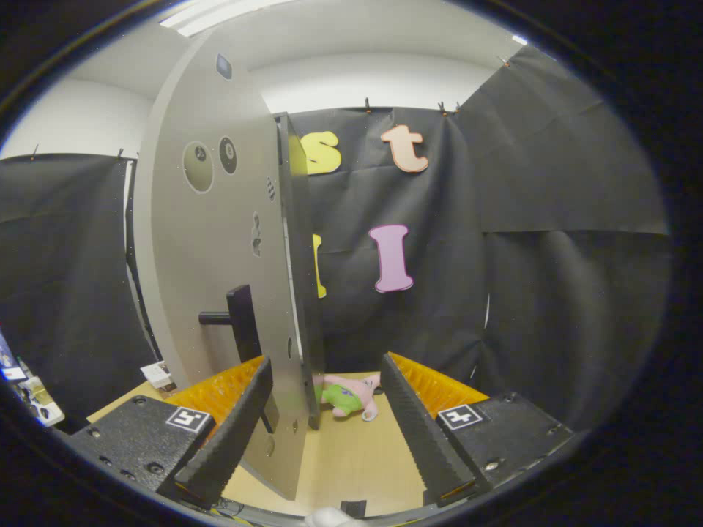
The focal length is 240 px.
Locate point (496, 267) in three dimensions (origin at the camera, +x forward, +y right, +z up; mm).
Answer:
(846, 613, -17)

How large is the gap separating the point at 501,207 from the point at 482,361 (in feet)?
2.500

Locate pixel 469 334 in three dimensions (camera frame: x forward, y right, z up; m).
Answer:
(0.917, 0.542, -0.354)

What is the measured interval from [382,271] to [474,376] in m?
0.761

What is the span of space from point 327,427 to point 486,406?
0.731m

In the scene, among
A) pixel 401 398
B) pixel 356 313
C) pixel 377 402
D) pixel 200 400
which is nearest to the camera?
pixel 200 400

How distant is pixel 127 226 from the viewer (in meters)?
0.842

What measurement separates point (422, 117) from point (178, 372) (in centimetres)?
126.8

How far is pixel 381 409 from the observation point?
650 mm

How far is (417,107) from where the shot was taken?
87.7cm

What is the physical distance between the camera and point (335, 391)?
66.3 centimetres

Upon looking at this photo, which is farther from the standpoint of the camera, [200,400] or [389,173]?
[389,173]

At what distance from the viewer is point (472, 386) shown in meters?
0.881

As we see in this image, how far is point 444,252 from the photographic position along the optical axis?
920 mm

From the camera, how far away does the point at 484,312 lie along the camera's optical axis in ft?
2.976

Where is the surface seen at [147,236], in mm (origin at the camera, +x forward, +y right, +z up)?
(99, -118, 19)

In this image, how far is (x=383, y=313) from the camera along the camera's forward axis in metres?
0.954

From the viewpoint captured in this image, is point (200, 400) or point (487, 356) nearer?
point (200, 400)

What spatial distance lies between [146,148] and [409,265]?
3.042ft

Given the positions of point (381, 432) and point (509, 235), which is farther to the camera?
point (509, 235)

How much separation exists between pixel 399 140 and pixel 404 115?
0.622 feet

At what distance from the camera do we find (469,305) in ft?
3.003

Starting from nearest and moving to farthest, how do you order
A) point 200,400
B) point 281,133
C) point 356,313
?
point 200,400, point 281,133, point 356,313
